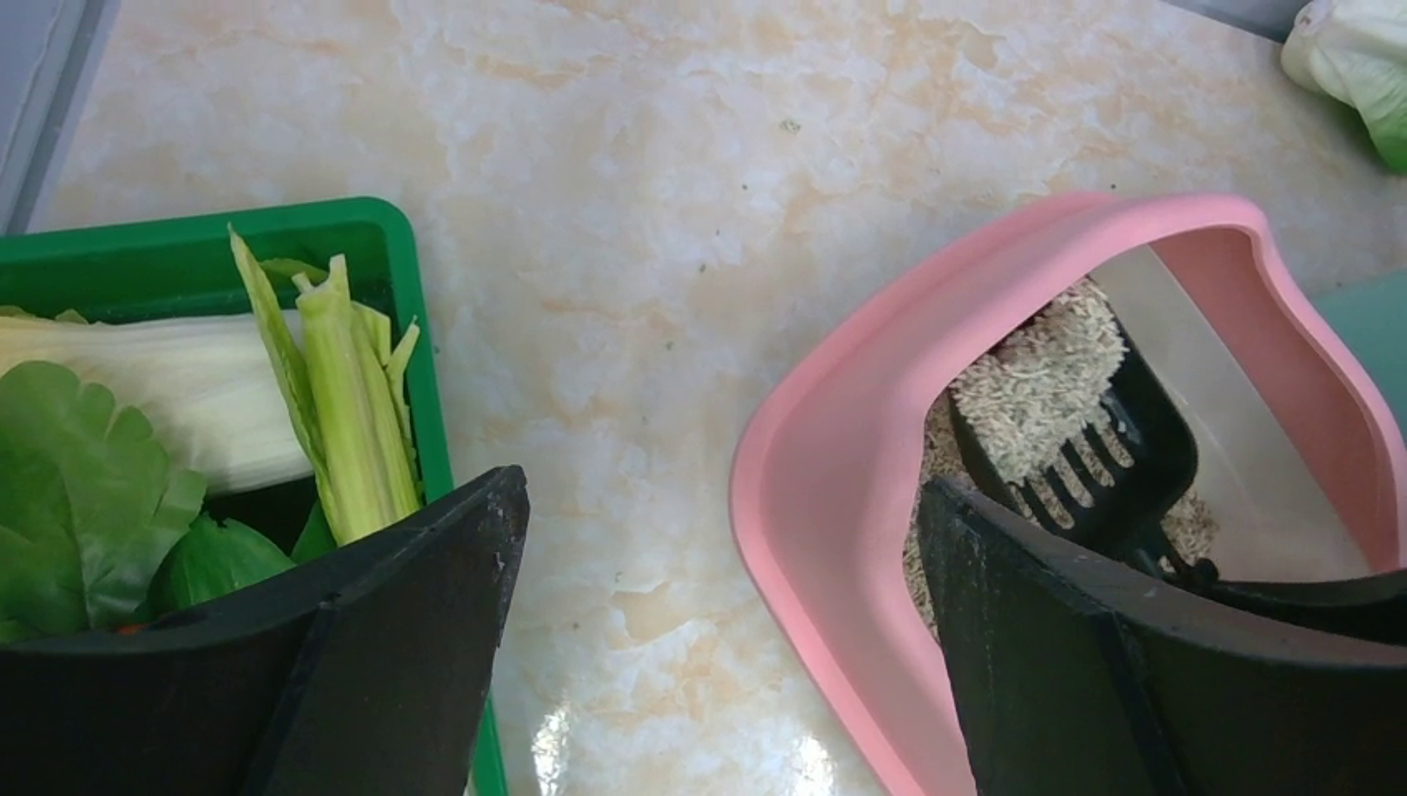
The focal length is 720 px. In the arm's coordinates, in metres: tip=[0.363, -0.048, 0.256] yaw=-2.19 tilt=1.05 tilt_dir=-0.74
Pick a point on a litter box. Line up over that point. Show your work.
Litter box: pixel (1301, 476)
Where the gripper would land: (621, 508)
Offset right in the image: about 0.348 m
Offset up in the image: about 0.018 m
Image right, in the arm's axes = (cos(yaw), sin(yaw)) = (cos(-2.19), sin(-2.19)) = (-0.580, -0.814)
Image up, in the arm's axes = (-sin(yaw), cos(yaw)) = (0.814, -0.580)
Move = offset right * image right + offset up * image up = 0.348 * (-0.580, -0.814) + 0.018 * (0.814, -0.580) = (-0.187, -0.294) m
Target = tip + move = (0.363, -0.048) + (-0.187, -0.294) = (0.176, -0.342) m
Distance to move = sqrt((-0.187)^2 + (-0.294)^2) = 0.348 m
Lined up to begin with (within 0.02 m)? 0.348 >= 0.02, so no
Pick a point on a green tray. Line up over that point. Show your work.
Green tray: pixel (130, 272)
Where the gripper would land: (621, 508)
Offset right in the image: about -0.216 m
Offset up in the image: about 0.096 m
Image right, in the arm's axes = (cos(yaw), sin(yaw)) = (cos(-2.19), sin(-2.19)) = (-0.580, -0.814)
Image up, in the arm's axes = (-sin(yaw), cos(yaw)) = (0.814, -0.580)
Move = offset right * image right + offset up * image up = -0.216 * (-0.580, -0.814) + 0.096 * (0.814, -0.580) = (0.203, 0.120) m
Target = tip + move = (0.363, -0.048) + (0.203, 0.120) = (0.566, 0.072) m
Distance to move = sqrt(0.203^2 + 0.120^2) = 0.236 m
Lined up to begin with (within 0.02 m)? 0.236 >= 0.02, so no
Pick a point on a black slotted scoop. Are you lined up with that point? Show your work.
Black slotted scoop: pixel (1100, 496)
Where the gripper would land: (621, 508)
Offset right in the image: about 0.220 m
Offset up in the image: about 0.006 m
Image right, in the arm's axes = (cos(yaw), sin(yaw)) = (cos(-2.19), sin(-2.19)) = (-0.580, -0.814)
Image up, in the arm's axes = (-sin(yaw), cos(yaw)) = (0.814, -0.580)
Move = offset right * image right + offset up * image up = 0.220 * (-0.580, -0.814) + 0.006 * (0.814, -0.580) = (-0.123, -0.183) m
Target = tip + move = (0.363, -0.048) + (-0.123, -0.183) = (0.240, -0.231) m
Distance to move = sqrt((-0.123)^2 + (-0.183)^2) = 0.220 m
Lined up (within 0.02 m)? 0.220 >= 0.02, so no
